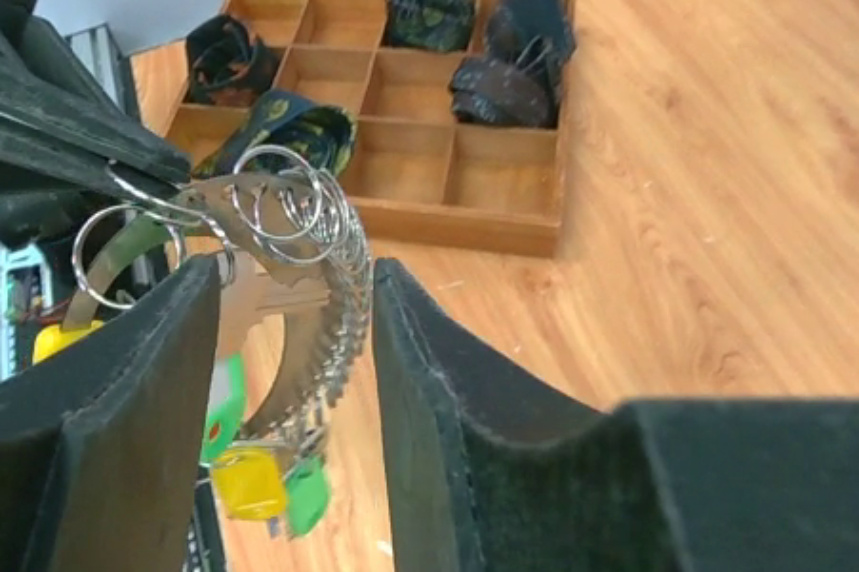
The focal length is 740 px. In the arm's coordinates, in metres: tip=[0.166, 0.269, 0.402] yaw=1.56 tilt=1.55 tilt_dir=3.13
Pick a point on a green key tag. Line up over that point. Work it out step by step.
Green key tag: pixel (307, 489)
Spot straight below the gripper: (324, 382)
Gap right in the picture ≈ -0.010 m
Gap up in the picture ≈ -0.014 m
Picture right, in the arm's axes = (cos(yaw), sin(yaw)) = (cos(1.56), sin(1.56)) = (0.011, 1.000)
Picture up, in the arm's axes = (-sin(yaw), cos(yaw)) = (-1.000, 0.011)
Move = gap right × picture right + gap up × picture up = -0.010 × (0.011, 1.000) + (-0.014) × (-1.000, 0.011) = (0.014, -0.010) m
Target = tip + move = (0.166, 0.269) + (0.014, -0.010) = (0.180, 0.259) m
Distance to move = √(0.014² + (-0.010)²) = 0.017 m
Lined up before moving (within 0.02 m)? 0.017 < 0.02, so yes
